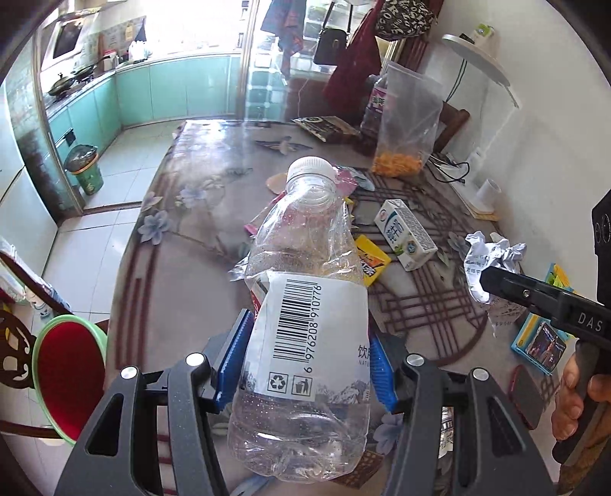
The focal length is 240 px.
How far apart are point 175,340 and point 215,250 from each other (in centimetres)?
13.3

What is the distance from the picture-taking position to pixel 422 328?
0.972 feet

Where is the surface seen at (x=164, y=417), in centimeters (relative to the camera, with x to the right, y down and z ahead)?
(-15.0, 17.0, 17.2)

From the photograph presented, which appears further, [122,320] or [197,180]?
[197,180]

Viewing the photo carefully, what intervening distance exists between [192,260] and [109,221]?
141.2 centimetres

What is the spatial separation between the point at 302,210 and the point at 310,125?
0.52m

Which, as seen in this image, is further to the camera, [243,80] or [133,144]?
[133,144]

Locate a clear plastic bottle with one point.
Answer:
[306, 305]

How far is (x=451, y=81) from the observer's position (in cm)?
58.4

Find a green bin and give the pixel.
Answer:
[84, 172]

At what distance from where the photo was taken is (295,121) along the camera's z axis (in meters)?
0.56

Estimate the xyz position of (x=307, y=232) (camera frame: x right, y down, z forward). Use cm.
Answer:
(0.1, -1.2, 11.2)

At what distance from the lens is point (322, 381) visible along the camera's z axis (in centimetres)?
7.5

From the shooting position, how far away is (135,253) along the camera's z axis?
272 millimetres

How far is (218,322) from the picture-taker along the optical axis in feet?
0.82

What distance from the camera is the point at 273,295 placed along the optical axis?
0.09m

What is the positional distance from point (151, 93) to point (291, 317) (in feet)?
9.07

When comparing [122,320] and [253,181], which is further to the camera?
[253,181]

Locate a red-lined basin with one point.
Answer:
(69, 374)

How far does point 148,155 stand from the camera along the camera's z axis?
1.53m
